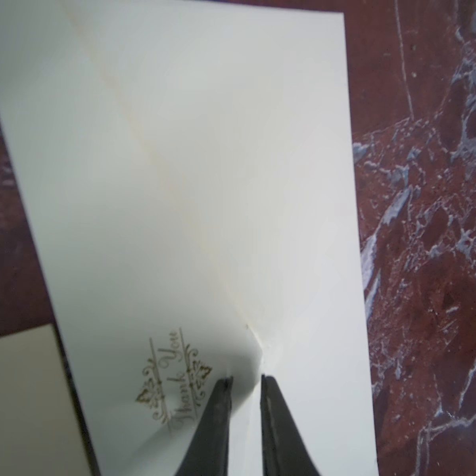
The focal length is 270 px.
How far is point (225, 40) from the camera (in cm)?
8.6
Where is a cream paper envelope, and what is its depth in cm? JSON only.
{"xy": [194, 185], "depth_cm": 8.7}
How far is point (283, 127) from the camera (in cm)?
9.7
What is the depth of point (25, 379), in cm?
7.5
